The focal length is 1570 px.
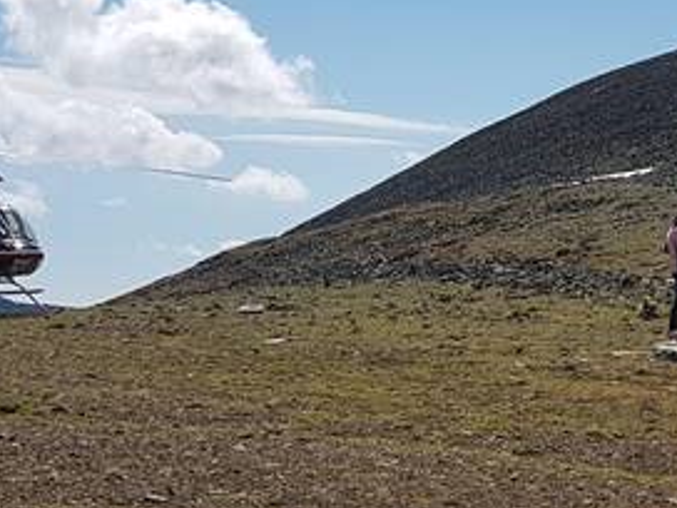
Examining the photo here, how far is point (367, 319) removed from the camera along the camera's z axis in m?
33.9

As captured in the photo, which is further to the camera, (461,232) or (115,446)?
(461,232)

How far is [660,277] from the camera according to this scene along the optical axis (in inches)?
1592

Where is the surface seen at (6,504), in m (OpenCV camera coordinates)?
(-2.57, 1.94, 12.44)

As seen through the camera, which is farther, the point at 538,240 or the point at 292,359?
the point at 538,240

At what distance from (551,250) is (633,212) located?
775 centimetres

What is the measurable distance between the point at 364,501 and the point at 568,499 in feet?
6.11

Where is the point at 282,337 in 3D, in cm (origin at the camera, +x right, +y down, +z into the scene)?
(-104, 157, 2972)

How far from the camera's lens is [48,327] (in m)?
32.4

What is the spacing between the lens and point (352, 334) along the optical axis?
30129mm

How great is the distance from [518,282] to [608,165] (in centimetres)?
3525

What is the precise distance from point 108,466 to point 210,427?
3291 mm

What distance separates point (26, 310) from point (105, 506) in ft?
89.8

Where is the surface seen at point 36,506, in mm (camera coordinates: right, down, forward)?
(-2346, 1968, 12458)

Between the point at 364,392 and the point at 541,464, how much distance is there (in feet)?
19.7

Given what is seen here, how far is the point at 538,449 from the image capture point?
16.9m

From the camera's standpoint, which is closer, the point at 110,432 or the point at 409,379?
the point at 110,432

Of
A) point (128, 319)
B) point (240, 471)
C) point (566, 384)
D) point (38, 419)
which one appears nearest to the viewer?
point (240, 471)

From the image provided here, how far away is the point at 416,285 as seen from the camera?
43.6 meters

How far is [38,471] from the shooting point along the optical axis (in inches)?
552

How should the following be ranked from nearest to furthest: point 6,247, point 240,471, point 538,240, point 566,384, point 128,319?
point 240,471 < point 566,384 < point 128,319 < point 6,247 < point 538,240

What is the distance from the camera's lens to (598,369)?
24.3 metres

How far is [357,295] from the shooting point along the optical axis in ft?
136
